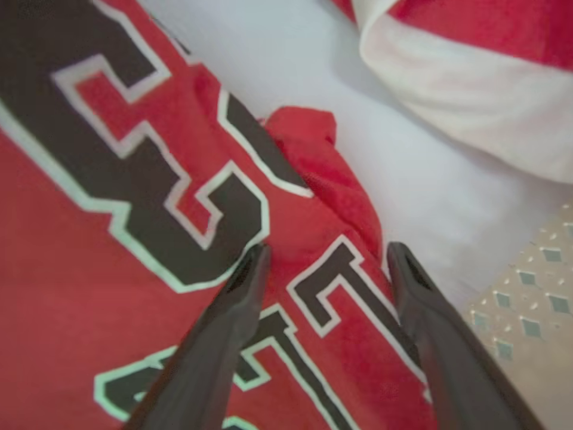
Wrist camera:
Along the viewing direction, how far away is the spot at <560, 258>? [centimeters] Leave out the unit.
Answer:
8.8
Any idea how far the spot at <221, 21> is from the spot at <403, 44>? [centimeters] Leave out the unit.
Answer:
6.7
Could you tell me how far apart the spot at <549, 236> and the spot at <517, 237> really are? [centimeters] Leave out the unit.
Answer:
1.0
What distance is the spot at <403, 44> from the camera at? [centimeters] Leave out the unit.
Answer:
8.9
